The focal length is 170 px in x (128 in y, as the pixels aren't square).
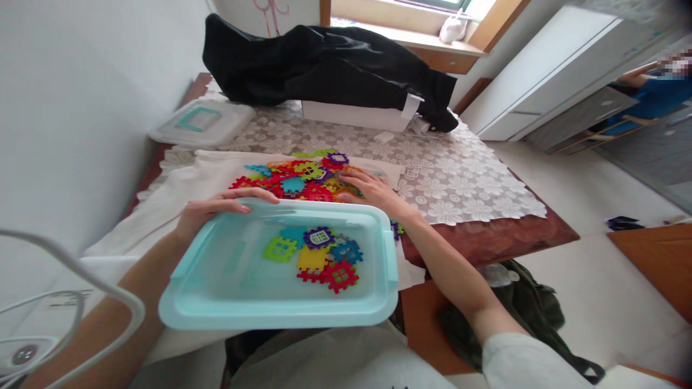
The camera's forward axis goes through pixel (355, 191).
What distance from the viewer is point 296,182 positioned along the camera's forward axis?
0.365m

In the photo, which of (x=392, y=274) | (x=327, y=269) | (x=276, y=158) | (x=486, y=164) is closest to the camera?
(x=392, y=274)

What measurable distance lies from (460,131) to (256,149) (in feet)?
2.458

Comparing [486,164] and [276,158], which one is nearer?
[276,158]

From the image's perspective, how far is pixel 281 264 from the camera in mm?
295

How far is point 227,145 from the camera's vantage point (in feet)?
1.415

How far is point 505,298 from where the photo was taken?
502 mm

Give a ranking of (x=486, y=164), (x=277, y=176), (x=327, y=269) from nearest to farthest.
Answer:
(x=327, y=269) < (x=277, y=176) < (x=486, y=164)

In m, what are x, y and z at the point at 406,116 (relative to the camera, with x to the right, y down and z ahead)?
(0.146, -0.283, 0.486)

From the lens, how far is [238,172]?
0.380 meters

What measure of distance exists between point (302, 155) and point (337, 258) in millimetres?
317

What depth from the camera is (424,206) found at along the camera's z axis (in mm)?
434

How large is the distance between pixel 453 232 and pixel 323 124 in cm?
56.1

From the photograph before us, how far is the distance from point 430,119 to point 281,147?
0.474 m

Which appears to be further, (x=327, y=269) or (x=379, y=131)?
(x=379, y=131)

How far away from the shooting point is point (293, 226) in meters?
0.343

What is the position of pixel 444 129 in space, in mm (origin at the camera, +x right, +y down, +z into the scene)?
(330, -300, 626)

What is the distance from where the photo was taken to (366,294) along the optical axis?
25.7cm

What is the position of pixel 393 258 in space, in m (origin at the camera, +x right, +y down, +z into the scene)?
(0.052, 0.118, 0.228)

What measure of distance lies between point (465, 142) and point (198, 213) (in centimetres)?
80.0

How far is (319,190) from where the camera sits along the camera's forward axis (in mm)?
369

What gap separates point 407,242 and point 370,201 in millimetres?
152
